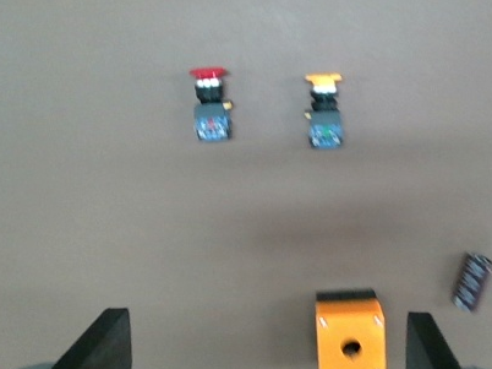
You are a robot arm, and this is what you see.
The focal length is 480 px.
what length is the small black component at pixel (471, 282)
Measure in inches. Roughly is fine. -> 3 inches
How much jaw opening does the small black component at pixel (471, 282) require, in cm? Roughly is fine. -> 3 centimetres
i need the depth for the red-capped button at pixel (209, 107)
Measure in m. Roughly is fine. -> 0.51 metres
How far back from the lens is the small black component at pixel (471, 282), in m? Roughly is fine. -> 0.55 metres
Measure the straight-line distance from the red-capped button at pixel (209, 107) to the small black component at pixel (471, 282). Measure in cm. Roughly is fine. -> 36 centimetres
